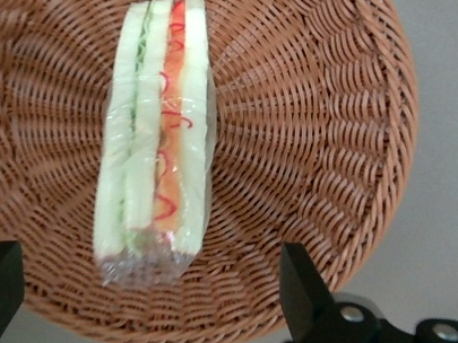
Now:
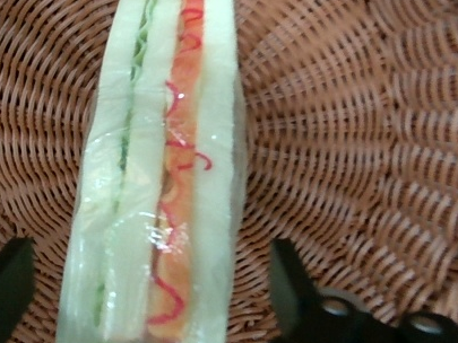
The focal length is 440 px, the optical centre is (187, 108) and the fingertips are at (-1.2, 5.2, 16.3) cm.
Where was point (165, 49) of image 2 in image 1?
[159, 50]
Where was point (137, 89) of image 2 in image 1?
[140, 77]
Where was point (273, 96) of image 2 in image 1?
[237, 86]
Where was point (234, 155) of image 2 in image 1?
[207, 118]
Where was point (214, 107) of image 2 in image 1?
[193, 88]
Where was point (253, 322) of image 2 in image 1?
[229, 266]
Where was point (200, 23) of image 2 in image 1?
[183, 32]
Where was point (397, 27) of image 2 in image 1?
[324, 35]
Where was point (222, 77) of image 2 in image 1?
[198, 68]
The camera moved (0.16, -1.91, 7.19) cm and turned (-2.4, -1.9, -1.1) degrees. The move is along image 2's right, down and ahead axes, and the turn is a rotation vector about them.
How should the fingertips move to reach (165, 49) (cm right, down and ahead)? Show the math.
In image 1: (159, 50)
Lens distortion: small
Without the rotation = (159, 50) rotated by (2.4, 1.9, 1.1) degrees = (175, 31)
Parallax in y = 31 - 49 = -18 px
Pixels from centre = 31 - 108 = -77 px
Depth = (focal length × move down - pixels from centre × move ahead) / parallax = (440 × (-1.91) - (-77) × 7.19) / (-18) = (-840.4 - (-553.63)) / (-18) = -286.77 / (-18) = 15.9 cm
Right of the camera = (x - centre x) × depth / focal length = (165 - 187) × 15.9 / 440 = -0.8 cm
Down from the camera = (y - centre y) × depth / focal length = (49 - 108) × 15.9 / 440 = -2.1 cm
Offset = (right, down, depth) - fingertips = (-0.8, -2.1, 15.9) - (-1.2, 5.2, 16.3) = (0.4, -7.3, -0.4) cm
If I closed now, would that point be between the fingertips? no
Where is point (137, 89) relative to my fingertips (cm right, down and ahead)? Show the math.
In image 1: (140, 77)
Lens distortion: small
Without the rotation = (140, 77) rotated by (2.4, 1.9, 1.1) degrees = (155, 58)
Parallax in y = 58 - 89 = -31 px
Pixels from centre = 58 - 108 = -50 px
Depth = (focal length × move down - pixels from centre × move ahead) / parallax = (440 × (-1.91) - (-50) × 7.19) / (-31) = (-840.4 - (-359.5)) / (-31) = -480.9 / (-31) = 15.5 cm
Right of the camera = (x - centre x) × depth / focal length = (137 - 187) × 15.5 / 440 = -1.8 cm
Down from the camera = (y - centre y) × depth / focal length = (89 - 108) × 15.5 / 440 = -0.7 cm
Offset = (right, down, depth) - fingertips = (-1.8, -0.7, 15.5) - (-1.2, 5.2, 16.3) = (-0.6, -5.9, -0.8) cm
If I closed now, would that point be between the fingertips? no
